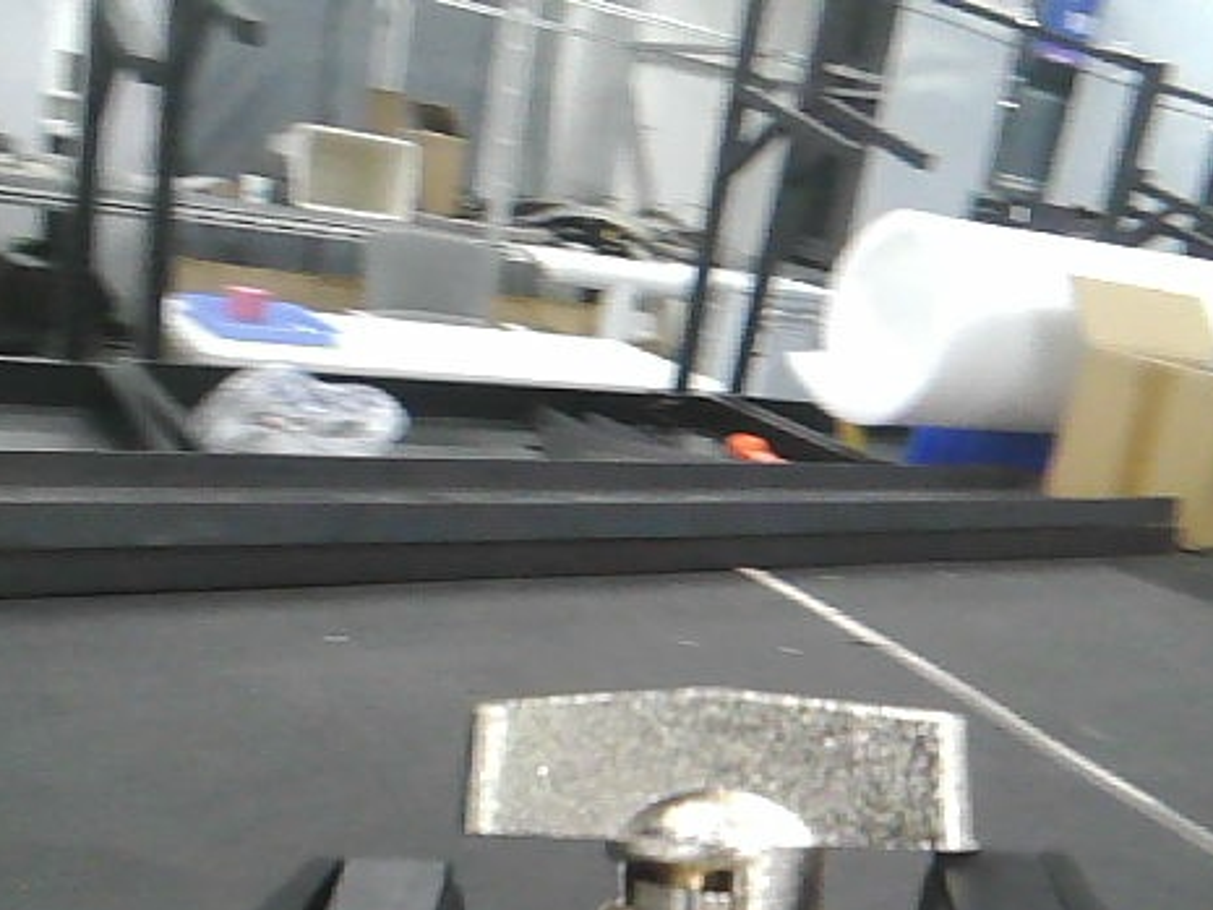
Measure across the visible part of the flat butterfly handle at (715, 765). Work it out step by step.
True span ≈ 4.8 cm
Endpoints: (471, 758), (967, 773)
Span in pixels = √((967 - 471)² + (773 - 758)²) = 496 px
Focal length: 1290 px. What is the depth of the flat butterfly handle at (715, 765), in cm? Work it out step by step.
Depth = focal length · true span / span in pixels = 1290 · 4.8 / 496 = 12.5 cm
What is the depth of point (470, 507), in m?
1.219
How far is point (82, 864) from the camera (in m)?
0.700
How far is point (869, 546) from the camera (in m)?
1.503
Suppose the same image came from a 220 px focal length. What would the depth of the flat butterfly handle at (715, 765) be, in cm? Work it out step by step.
Depth = focal length · true span / span in pixels = 220 · 4.8 / 496 = 2.1 cm
